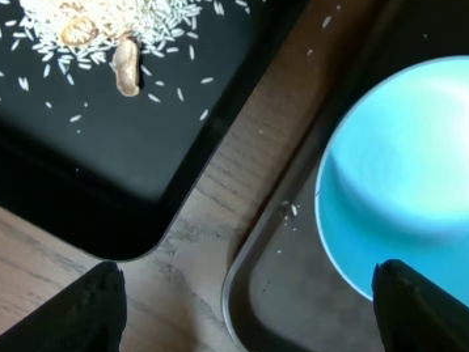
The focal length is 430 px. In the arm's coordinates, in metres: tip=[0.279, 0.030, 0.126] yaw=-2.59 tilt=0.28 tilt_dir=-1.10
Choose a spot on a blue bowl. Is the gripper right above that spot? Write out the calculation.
Blue bowl: pixel (453, 186)
Going straight down, the gripper lands at: (238, 150)
Offset right in the image ≈ 0.116 m
Offset up in the image ≈ -0.017 m
Image right, in the arm's axes = (cos(yaw), sin(yaw)) = (cos(-2.59), sin(-2.59)) = (-0.852, -0.524)
Image up, in the arm's axes = (-sin(yaw), cos(yaw)) = (0.524, -0.852)
Move = offset right * image right + offset up * image up = 0.116 * (-0.852, -0.524) + (-0.017) * (0.524, -0.852) = (-0.108, -0.046) m
New position = tip + move = (0.279, 0.030) + (-0.108, -0.046) = (0.171, -0.016) m
Length of the move = sqrt((-0.108)^2 + (-0.046)^2) = 0.117 m
Lined up (within 0.02 m)? 0.117 >= 0.02, so no
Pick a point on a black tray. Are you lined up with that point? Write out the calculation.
Black tray: pixel (94, 176)
Going straight down, the gripper lands at: (238, 150)
Offset right in the image ≈ -0.077 m
Offset up in the image ≈ -0.015 m
Image right, in the arm's axes = (cos(yaw), sin(yaw)) = (cos(-2.59), sin(-2.59)) = (-0.852, -0.524)
Image up, in the arm's axes = (-sin(yaw), cos(yaw)) = (0.524, -0.852)
Move = offset right * image right + offset up * image up = -0.077 * (-0.852, -0.524) + (-0.015) * (0.524, -0.852) = (0.058, 0.053) m
New position = tip + move = (0.279, 0.030) + (0.058, 0.053) = (0.337, 0.083) m
Length of the move = sqrt(0.058^2 + 0.053^2) = 0.079 m
Lined up (within 0.02 m)? 0.079 >= 0.02, so no
